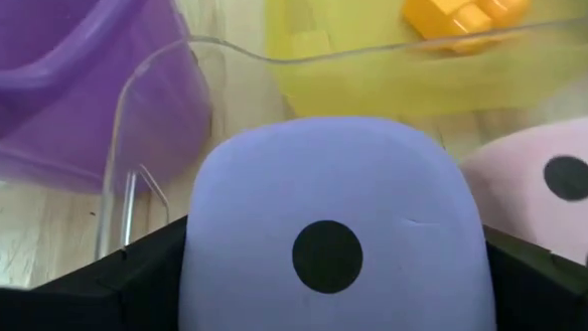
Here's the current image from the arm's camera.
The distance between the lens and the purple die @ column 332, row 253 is 74 millimeters.
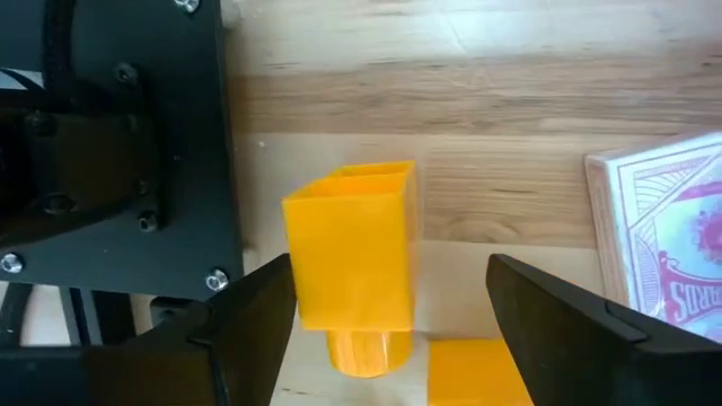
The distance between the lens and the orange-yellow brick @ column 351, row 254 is 92 millimeters.
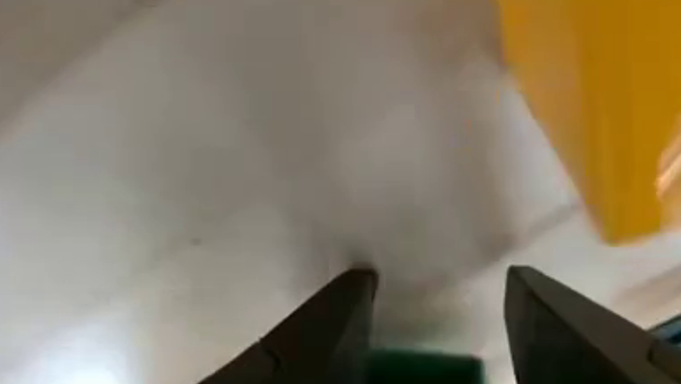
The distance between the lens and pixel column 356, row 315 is 85 millimeters.
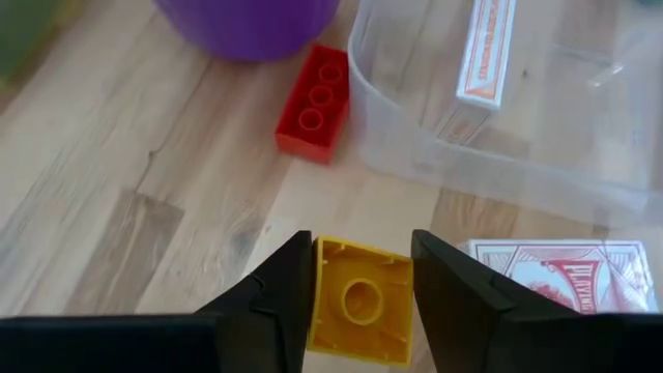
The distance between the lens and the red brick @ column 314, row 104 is 184 millimeters.
